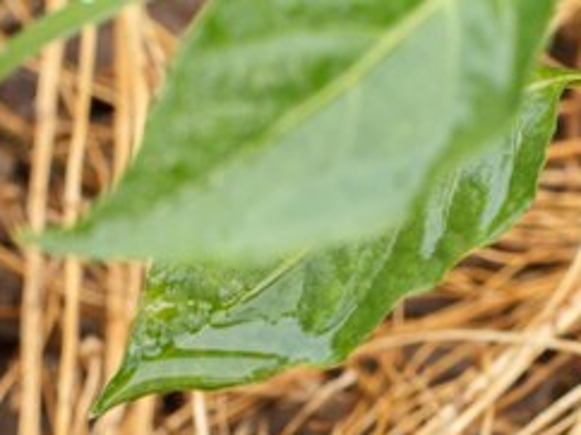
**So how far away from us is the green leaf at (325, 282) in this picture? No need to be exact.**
Around 444 mm

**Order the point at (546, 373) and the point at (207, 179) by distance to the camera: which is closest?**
The point at (207, 179)

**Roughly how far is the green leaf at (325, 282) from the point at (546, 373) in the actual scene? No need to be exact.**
Around 209 mm

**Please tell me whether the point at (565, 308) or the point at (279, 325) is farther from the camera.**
The point at (565, 308)

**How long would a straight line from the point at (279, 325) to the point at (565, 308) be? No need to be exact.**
Around 213 mm

